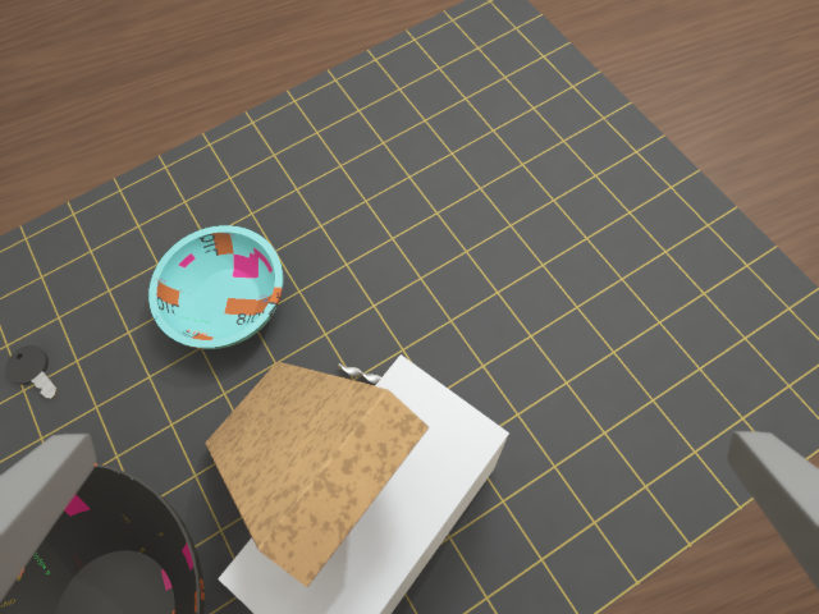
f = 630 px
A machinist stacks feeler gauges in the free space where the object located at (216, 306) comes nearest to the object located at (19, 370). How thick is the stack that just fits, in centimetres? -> 7.6
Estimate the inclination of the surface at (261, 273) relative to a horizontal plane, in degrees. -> 41
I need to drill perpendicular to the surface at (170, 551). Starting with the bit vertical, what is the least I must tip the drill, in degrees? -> 52
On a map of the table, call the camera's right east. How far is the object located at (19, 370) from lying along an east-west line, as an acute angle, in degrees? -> 44
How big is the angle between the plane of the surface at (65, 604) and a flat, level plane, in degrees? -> 2
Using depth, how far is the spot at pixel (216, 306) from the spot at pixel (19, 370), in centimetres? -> 12.4
